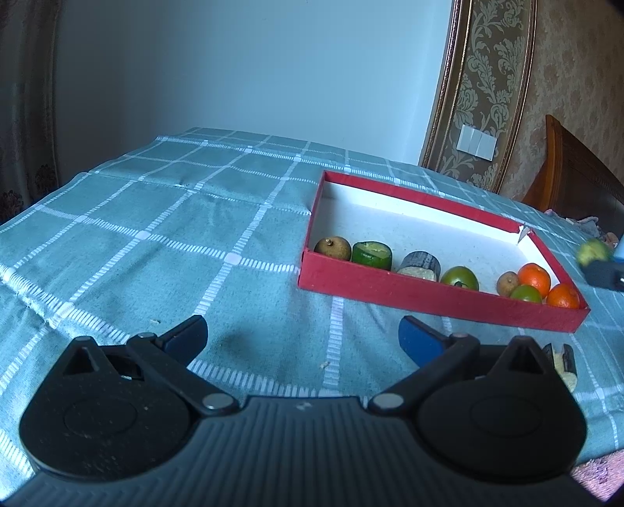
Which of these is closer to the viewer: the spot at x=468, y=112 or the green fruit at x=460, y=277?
The green fruit at x=460, y=277
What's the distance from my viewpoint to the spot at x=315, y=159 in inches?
~19.6 in
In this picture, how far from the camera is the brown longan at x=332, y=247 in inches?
~8.6 in
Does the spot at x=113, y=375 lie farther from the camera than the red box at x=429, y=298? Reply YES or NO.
NO
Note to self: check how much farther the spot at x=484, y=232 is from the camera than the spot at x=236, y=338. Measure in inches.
~7.2 in
